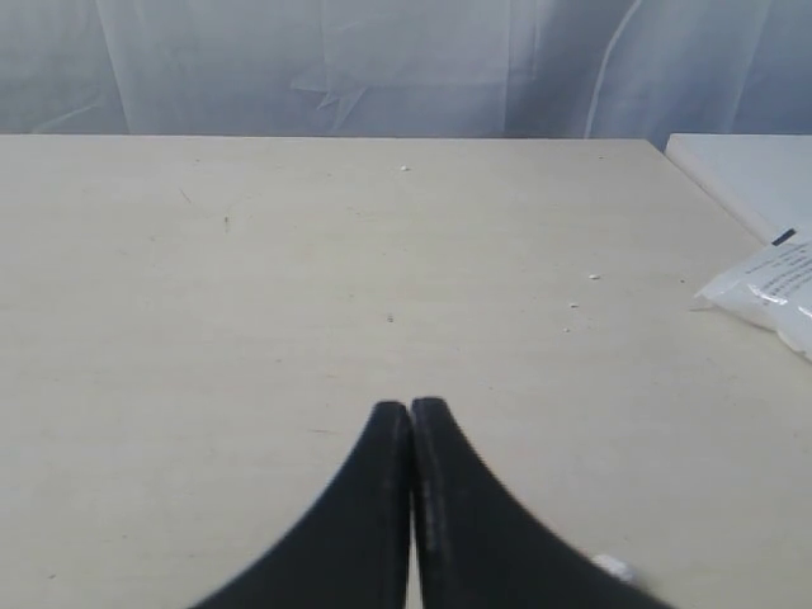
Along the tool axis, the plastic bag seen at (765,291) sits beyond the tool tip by 25.3 centimeters.
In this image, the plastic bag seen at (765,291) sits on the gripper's right.
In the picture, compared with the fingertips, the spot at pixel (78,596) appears lower.
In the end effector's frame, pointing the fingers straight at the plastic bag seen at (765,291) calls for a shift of 22.1 centimeters right and 6.8 centimeters down.
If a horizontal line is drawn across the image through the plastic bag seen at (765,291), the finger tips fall below it.
